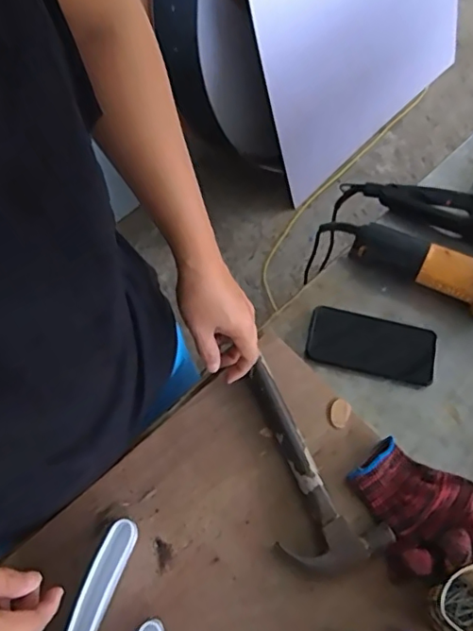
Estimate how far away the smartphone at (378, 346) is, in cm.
74.6
